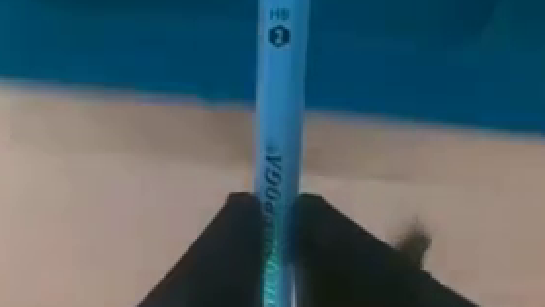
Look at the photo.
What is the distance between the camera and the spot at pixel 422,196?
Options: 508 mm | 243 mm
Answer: 243 mm
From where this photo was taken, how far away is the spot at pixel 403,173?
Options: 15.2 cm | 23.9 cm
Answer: 23.9 cm
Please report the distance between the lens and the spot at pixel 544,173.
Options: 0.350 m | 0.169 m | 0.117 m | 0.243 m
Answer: 0.243 m
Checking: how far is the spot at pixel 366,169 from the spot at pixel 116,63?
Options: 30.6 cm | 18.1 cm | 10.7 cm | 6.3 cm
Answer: 10.7 cm
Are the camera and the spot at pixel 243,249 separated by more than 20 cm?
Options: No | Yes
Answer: No
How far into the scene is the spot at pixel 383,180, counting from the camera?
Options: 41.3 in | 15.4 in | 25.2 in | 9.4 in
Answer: 9.4 in
